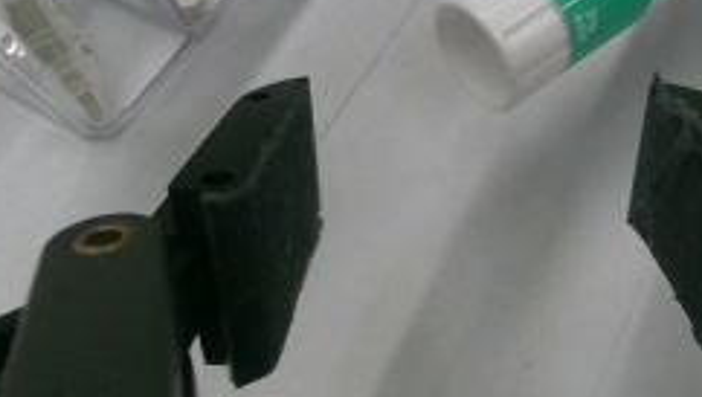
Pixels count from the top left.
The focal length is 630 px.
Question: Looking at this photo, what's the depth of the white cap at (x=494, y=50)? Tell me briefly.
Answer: That's 4.4 in.

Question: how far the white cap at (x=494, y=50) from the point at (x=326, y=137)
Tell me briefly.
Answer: About 2.9 in, straight-line.

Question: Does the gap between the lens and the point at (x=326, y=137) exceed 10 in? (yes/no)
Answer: No.

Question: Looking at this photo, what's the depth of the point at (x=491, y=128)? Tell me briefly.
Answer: About 6.6 in.

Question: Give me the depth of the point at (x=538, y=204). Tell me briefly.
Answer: It's 6.2 in away.

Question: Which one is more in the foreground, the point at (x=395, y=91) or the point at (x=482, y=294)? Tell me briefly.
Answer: The point at (x=482, y=294) is in front.

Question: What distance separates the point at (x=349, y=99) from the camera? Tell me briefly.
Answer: Estimated at 7.1 in.

